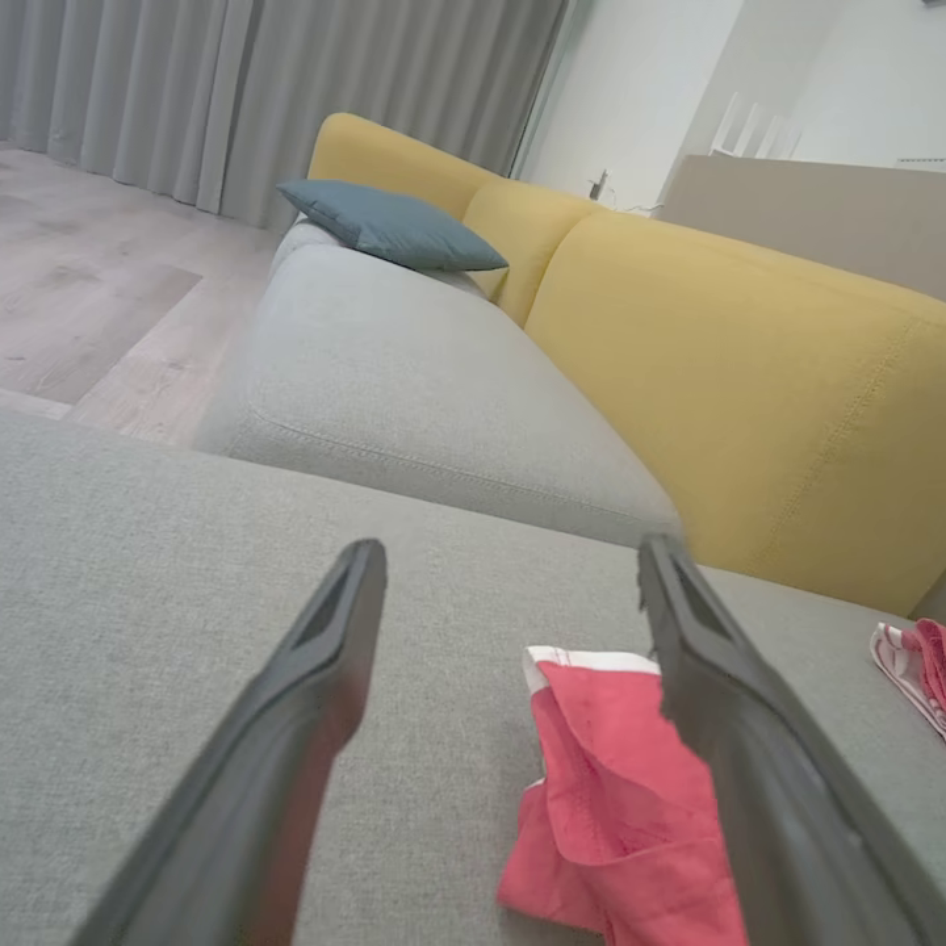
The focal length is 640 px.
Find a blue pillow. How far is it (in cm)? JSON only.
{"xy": [386, 225], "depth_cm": 159.3}
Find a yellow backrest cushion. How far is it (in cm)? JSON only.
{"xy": [819, 405], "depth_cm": 70.8}
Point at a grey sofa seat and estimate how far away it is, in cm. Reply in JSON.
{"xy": [393, 392], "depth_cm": 70.8}
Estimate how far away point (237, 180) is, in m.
3.272
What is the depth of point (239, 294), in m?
2.143
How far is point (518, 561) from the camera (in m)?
0.443
